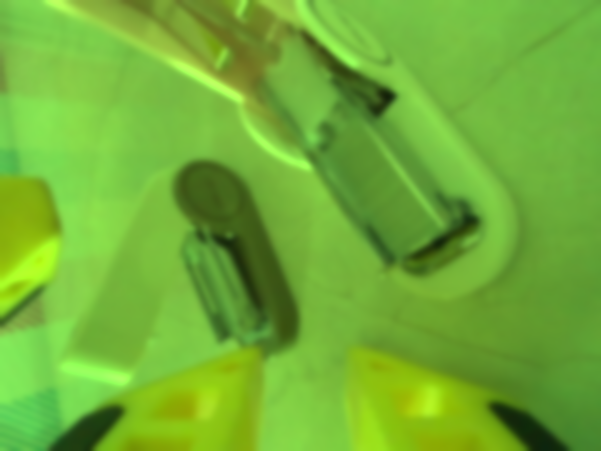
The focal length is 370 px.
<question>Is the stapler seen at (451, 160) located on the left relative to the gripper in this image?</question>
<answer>No.</answer>
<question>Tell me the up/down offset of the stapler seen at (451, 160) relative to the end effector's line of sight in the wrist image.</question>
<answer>I'd say 5.4 centimeters up.</answer>
